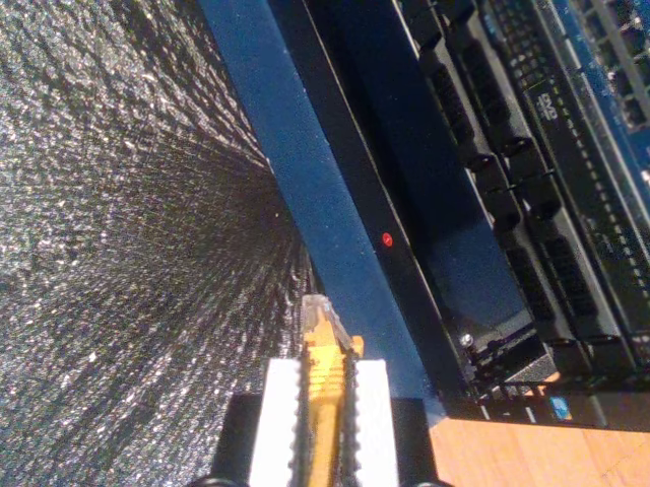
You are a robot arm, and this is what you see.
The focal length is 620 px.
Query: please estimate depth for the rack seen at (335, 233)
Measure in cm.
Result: 48.0
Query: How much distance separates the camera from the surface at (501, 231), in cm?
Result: 35.8
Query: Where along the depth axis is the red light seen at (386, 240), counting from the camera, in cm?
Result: 47.5
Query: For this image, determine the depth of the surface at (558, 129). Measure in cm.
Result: 30.9
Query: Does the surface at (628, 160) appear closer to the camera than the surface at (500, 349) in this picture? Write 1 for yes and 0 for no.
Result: 1
